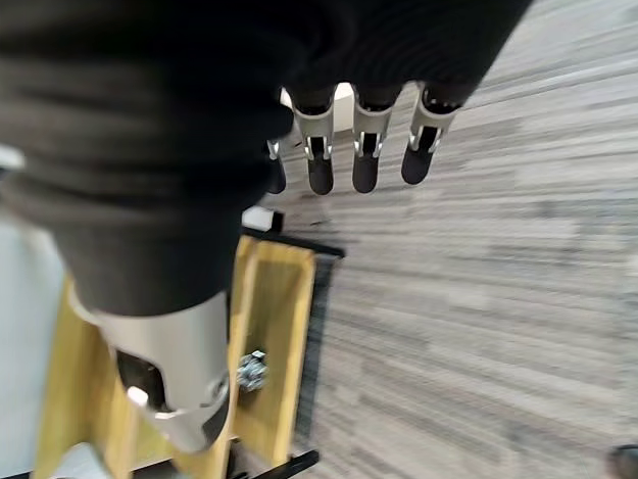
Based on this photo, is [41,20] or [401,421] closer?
[41,20]

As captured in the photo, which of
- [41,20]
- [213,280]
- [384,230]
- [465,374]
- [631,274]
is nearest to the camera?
[41,20]

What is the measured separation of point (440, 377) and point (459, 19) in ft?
2.088

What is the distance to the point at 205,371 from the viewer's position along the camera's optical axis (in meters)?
0.070

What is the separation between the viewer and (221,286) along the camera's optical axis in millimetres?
66

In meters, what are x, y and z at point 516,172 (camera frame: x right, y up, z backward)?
(0.341, 0.116, -0.577)

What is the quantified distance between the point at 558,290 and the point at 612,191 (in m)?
0.163

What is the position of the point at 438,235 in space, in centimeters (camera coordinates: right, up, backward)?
(23.4, 0.7, -64.0)

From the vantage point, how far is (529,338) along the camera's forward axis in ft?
1.703

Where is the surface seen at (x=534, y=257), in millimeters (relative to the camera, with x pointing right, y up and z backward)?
(350, -31, -536)

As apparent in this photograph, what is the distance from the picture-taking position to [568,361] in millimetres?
484

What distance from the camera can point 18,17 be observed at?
0.034 meters

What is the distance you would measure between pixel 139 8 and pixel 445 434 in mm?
693

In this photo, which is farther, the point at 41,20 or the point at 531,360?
the point at 531,360

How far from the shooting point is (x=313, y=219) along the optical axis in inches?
34.26

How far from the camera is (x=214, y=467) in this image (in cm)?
58.7

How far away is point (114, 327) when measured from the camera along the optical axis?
5.9 cm

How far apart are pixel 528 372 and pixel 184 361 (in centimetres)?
60.0

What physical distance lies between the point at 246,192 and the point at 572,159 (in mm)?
634

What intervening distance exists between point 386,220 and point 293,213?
0.986 feet

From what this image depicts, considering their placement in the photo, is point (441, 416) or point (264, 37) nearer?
point (264, 37)

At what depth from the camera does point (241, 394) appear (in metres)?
0.784

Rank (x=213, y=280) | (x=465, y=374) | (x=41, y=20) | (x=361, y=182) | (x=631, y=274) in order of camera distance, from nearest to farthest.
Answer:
(x=41, y=20) < (x=213, y=280) < (x=361, y=182) < (x=631, y=274) < (x=465, y=374)
